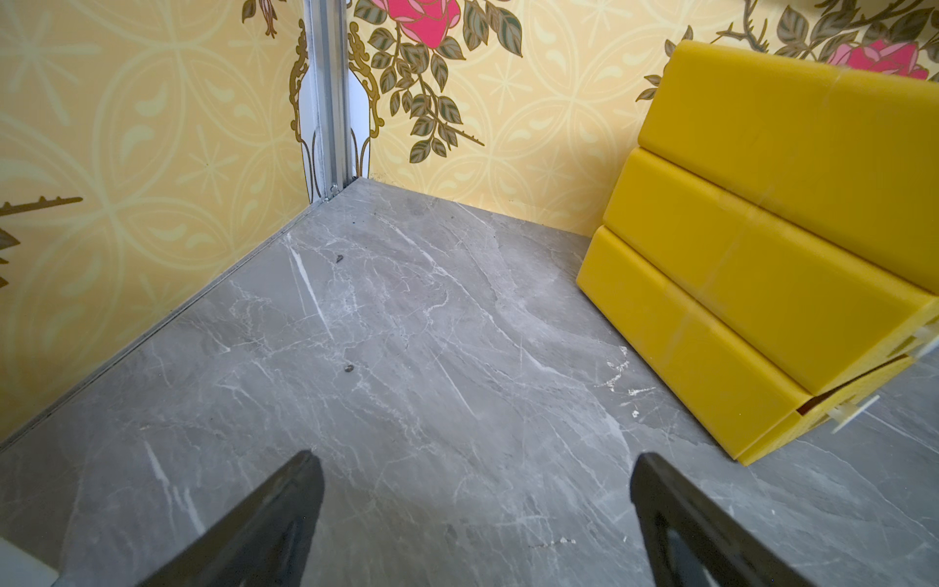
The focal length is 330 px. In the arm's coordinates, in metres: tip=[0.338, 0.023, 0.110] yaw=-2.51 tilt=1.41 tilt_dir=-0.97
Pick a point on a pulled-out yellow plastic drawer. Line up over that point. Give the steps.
Pulled-out yellow plastic drawer: at (829, 314)
Going straight down, the gripper lands: below the picture
Error right in the picture ≈ 0.202 m
Error up in the picture ≈ 0.091 m
Picture right, in the arm's axes = (cos(yaw), sin(yaw)) = (cos(-2.51), sin(-2.51)) = (-0.807, -0.590)
Picture up, in the arm's axes = (-sin(yaw), cos(yaw)) = (0.590, -0.807)
Move = error right · picture right + error up · picture up = 0.202 · (-0.807, -0.590) + 0.091 · (0.590, -0.807) = (-0.109, -0.193) m
Target = tip + move = (0.338, 0.023) + (-0.109, -0.193) = (0.229, -0.170) m
Distance to move = √((-0.109)² + (-0.193)²) = 0.222 m
Lined up before the move (within 0.02 m)? 0.222 ≥ 0.02, so no
